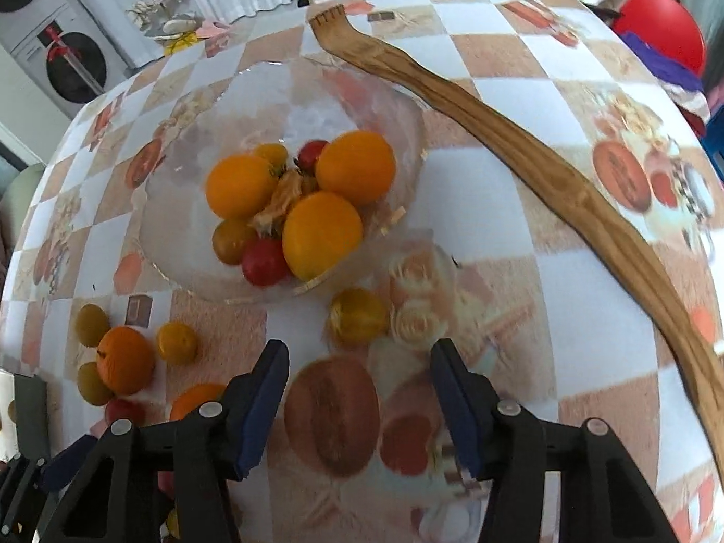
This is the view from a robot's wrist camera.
Does the lone yellow tomato seen at column 357, row 316 measure less than 1 cm from side to side? Yes or no?
=> no
Kindly provide the distance between the long wooden back scratcher seen at column 564, row 192 and the lone yellow tomato seen at column 357, row 316. Measure in cm. Number only.
=> 11.4
